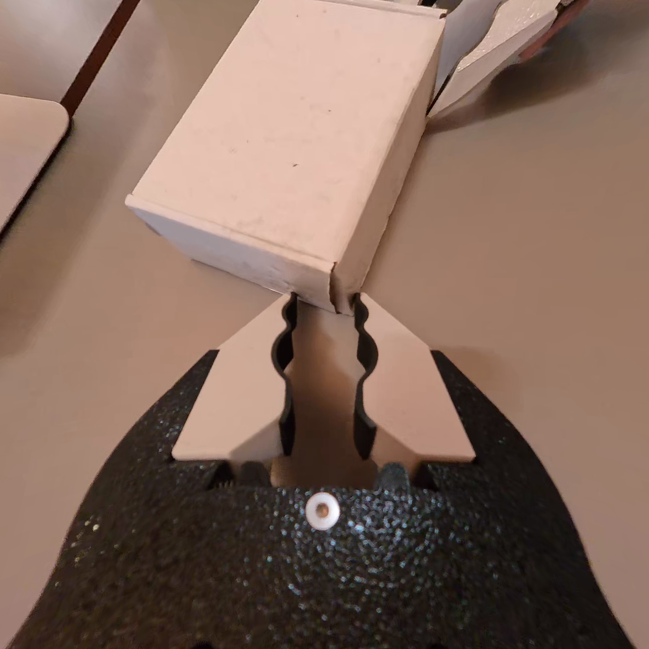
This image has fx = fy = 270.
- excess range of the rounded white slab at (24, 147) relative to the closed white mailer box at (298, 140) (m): 0.090
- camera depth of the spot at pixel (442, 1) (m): 0.172
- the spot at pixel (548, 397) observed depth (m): 0.133
